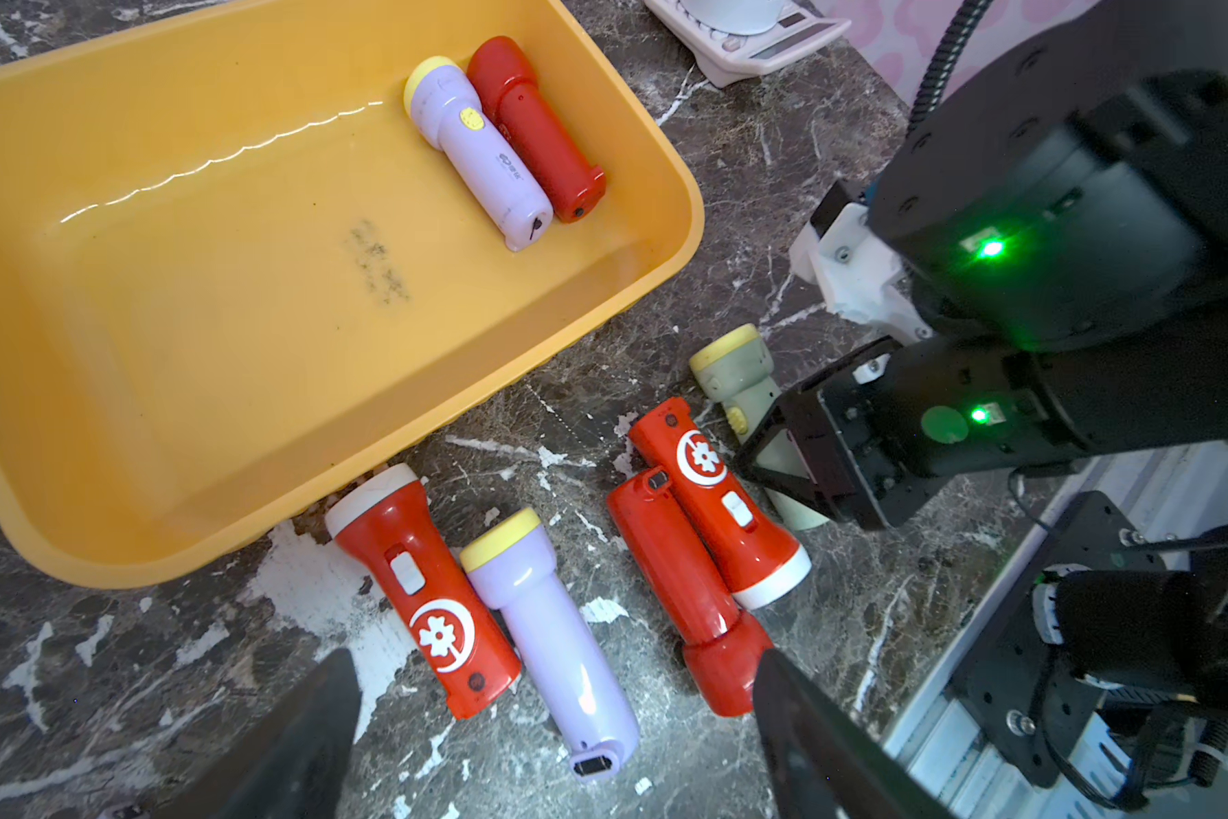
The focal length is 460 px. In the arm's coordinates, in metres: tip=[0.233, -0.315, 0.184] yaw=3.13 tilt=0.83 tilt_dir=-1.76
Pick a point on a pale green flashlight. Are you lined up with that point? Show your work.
Pale green flashlight: pixel (735, 372)
Spot straight below the gripper: (501, 620)
Error right in the image ≈ 0.139 m
Error up in the image ≈ 0.133 m
Image right, in the arm's axes = (cos(yaw), sin(yaw)) = (cos(3.13), sin(3.13)) = (-1.000, 0.012)
Image up, in the arm's axes = (-sin(yaw), cos(yaw)) = (-0.012, -1.000)
Move = error right × image right + error up × image up = 0.139 × (-1.000, 0.012) + 0.133 × (-0.012, -1.000) = (-0.141, -0.131) m
Target = tip + move = (0.233, -0.315) + (-0.141, -0.131) = (0.092, -0.446) m
Distance to move = √((-0.141)² + (-0.131)²) = 0.192 m
Lined up (within 0.02 m)? 0.192 ≥ 0.02, so no
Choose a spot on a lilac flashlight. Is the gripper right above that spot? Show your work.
Lilac flashlight: pixel (553, 644)
Spot straight below the gripper: (501, 620)
Error right in the image ≈ 0.026 m
Error up in the image ≈ -0.010 m
Image right, in the arm's axes = (cos(yaw), sin(yaw)) = (cos(3.13), sin(3.13)) = (-1.000, 0.012)
Image up, in the arm's axes = (-sin(yaw), cos(yaw)) = (-0.012, -1.000)
Move = error right × image right + error up × image up = 0.026 × (-1.000, 0.012) + (-0.010) × (-0.012, -1.000) = (-0.026, 0.010) m
Target = tip + move = (0.233, -0.315) + (-0.026, 0.010) = (0.207, -0.305) m
Distance to move = √((-0.026)² + 0.010²) = 0.028 m
Lined up (within 0.02 m)? 0.028 ≥ 0.02, so no
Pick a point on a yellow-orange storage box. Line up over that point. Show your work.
Yellow-orange storage box: pixel (687, 214)
Spot straight below the gripper: (501, 620)
Error right in the image ≈ 0.097 m
Error up in the image ≈ 0.206 m
Image right, in the arm's axes = (cos(yaw), sin(yaw)) = (cos(3.13), sin(3.13)) = (-1.000, 0.012)
Image up, in the arm's axes = (-sin(yaw), cos(yaw)) = (-0.012, -1.000)
Move = error right × image right + error up × image up = 0.097 × (-1.000, 0.012) + 0.206 × (-0.012, -1.000) = (-0.099, -0.205) m
Target = tip + move = (0.233, -0.315) + (-0.099, -0.205) = (0.134, -0.520) m
Distance to move = √((-0.099)² + (-0.205)²) = 0.228 m
Lined up before the move (within 0.02 m)? 0.228 ≥ 0.02, so no
